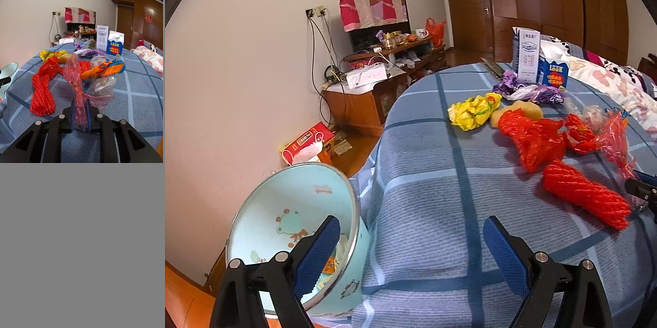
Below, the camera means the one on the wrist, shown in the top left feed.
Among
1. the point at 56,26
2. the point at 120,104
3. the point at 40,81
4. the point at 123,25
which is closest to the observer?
the point at 120,104

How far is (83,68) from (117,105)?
116 mm

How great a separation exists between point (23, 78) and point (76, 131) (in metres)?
0.219

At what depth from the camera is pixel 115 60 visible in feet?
0.463

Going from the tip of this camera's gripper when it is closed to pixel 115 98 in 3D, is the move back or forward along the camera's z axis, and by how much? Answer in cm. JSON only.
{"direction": "forward", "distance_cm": 2.2}

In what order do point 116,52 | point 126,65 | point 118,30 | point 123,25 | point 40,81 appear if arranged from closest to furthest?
point 40,81 → point 126,65 → point 116,52 → point 123,25 → point 118,30

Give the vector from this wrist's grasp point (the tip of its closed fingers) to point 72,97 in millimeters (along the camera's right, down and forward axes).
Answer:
(-17, -5, 28)

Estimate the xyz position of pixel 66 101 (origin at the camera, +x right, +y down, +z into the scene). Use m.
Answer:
(-0.030, 0.040, 0.148)

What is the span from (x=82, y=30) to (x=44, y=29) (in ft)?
2.381

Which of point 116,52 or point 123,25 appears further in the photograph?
point 123,25

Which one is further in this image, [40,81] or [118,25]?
[118,25]

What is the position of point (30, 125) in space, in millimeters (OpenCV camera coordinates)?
(-87, 75, 96)

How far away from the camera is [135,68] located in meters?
0.242

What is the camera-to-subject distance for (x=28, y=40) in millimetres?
984

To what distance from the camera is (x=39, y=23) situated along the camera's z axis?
37.31 inches

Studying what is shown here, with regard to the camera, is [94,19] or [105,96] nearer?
[105,96]

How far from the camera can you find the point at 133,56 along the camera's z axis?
32.2 cm

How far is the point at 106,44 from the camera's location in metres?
0.334

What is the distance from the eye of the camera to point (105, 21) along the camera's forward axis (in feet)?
7.281

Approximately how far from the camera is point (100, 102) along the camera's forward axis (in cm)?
13.8

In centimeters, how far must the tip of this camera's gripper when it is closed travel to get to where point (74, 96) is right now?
3.4

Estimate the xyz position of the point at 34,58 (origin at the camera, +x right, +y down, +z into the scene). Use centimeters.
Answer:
(-21.3, -10.7, 29.8)

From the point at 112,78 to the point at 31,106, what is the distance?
157 mm

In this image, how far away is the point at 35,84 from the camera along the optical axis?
0.492ft

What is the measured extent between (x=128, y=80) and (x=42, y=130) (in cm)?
22.7

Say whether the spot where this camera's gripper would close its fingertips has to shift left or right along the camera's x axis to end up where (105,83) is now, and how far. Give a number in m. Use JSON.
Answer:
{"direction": "right", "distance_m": 0.048}

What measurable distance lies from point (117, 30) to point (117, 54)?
12.954 ft
